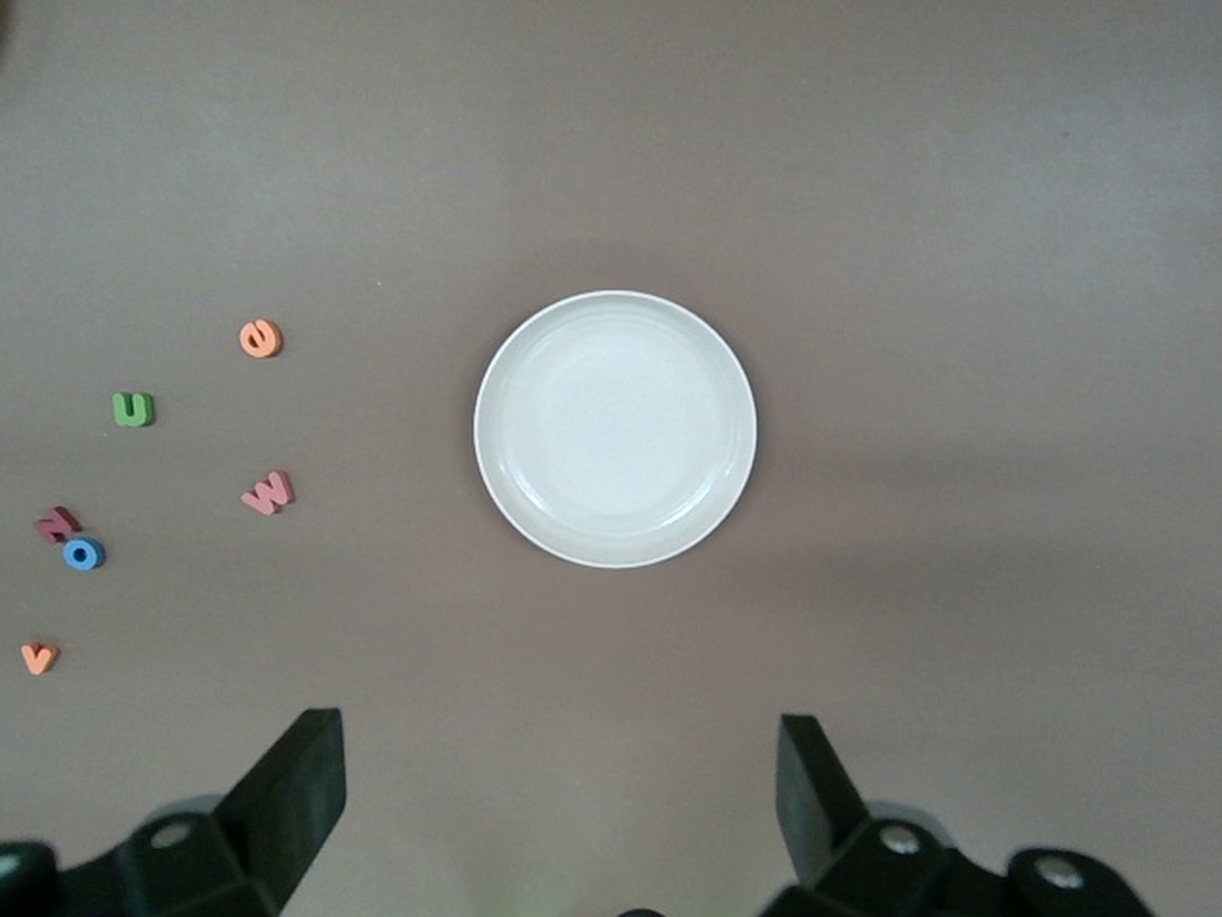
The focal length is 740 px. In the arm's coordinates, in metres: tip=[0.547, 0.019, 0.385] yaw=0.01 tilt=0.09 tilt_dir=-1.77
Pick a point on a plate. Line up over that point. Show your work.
Plate: at (613, 405)
Where the gripper would land: (604, 436)
Gap right in the picture ≈ 0.007 m
Gap up in the picture ≈ 0.023 m
Picture right, in the arm's axes = (cos(yaw), sin(yaw)) = (cos(0.01), sin(0.01)) = (1.000, 0.010)
Picture up, in the arm's axes = (-sin(yaw), cos(yaw)) = (-0.010, 1.000)
Move = gap right * picture right + gap up * picture up = 0.007 * (1.000, 0.010) + 0.023 * (-0.010, 1.000) = (0.007, 0.023) m
Target = tip + move = (0.547, 0.019) + (0.007, 0.023) = (0.554, 0.042) m
Distance to move = sqrt(0.007^2 + 0.023^2) = 0.024 m
Lined up before moving (within 0.02 m)? 0.024 >= 0.02, so no
